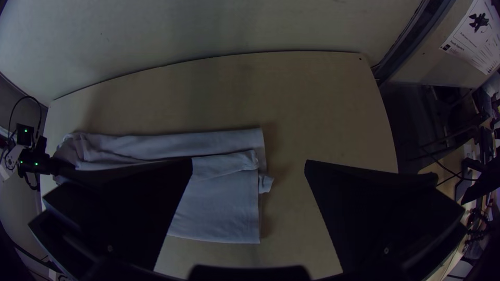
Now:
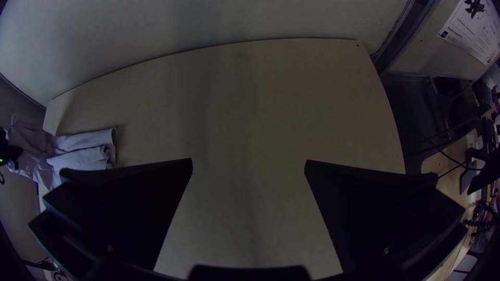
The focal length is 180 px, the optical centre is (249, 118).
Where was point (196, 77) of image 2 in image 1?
[200, 87]
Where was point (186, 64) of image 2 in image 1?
[190, 74]
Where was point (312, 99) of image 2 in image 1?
[313, 113]
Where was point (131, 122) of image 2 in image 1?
[135, 130]
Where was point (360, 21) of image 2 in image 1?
[364, 34]
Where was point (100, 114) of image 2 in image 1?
[104, 119]
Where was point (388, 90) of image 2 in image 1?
[388, 99]
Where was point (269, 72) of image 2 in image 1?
[271, 85]
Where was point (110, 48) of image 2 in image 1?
[113, 53]
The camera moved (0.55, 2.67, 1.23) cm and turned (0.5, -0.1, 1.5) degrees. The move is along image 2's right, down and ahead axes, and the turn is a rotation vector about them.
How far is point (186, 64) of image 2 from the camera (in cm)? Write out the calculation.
Same point in image 1: (190, 74)
Lens distortion: too large to triangulate
Estimated depth ≈ 36.7 cm
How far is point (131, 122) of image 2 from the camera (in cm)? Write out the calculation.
Same point in image 1: (135, 130)
Lens distortion: too large to triangulate
Estimated depth ≈ 32.7 cm
